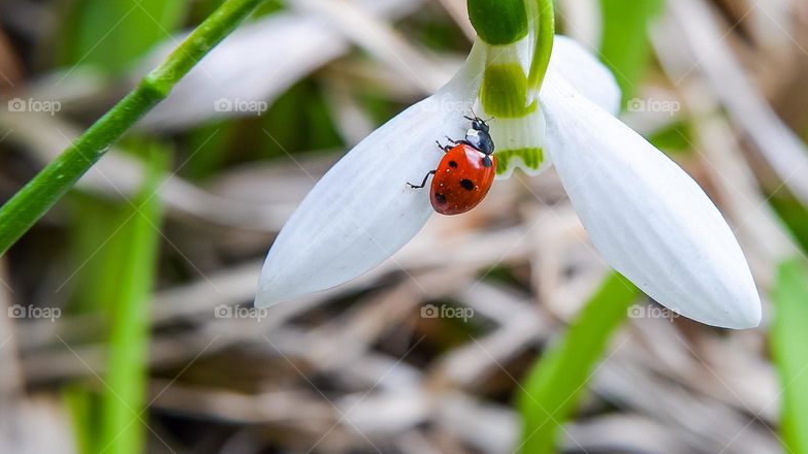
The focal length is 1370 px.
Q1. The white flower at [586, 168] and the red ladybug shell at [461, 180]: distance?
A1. ~0.9 cm

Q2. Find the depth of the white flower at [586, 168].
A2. Maybe 9.9 cm.

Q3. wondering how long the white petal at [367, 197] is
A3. Around 2.4 cm, longest side.

